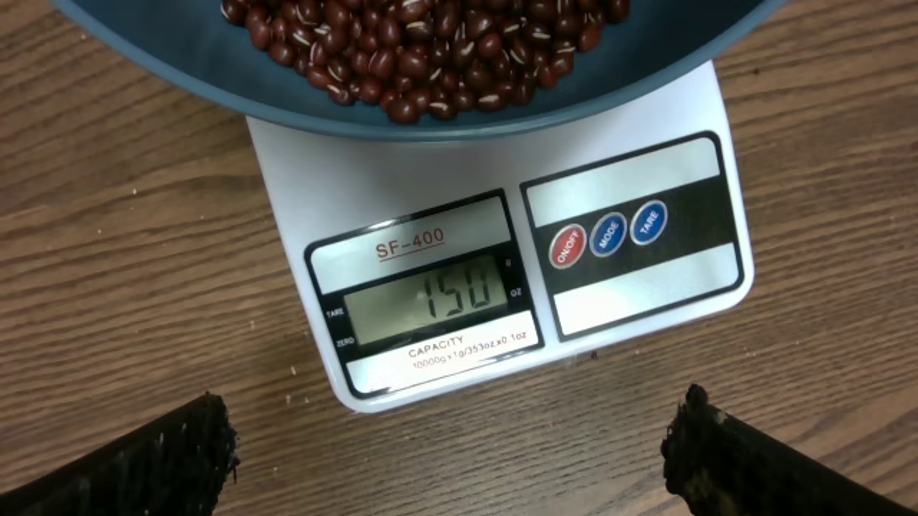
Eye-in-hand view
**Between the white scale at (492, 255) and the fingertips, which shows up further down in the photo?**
the fingertips

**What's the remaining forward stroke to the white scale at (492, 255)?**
6.9 centimetres

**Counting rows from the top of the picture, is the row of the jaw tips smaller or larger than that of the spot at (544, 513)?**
smaller

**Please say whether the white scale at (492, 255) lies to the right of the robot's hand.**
yes

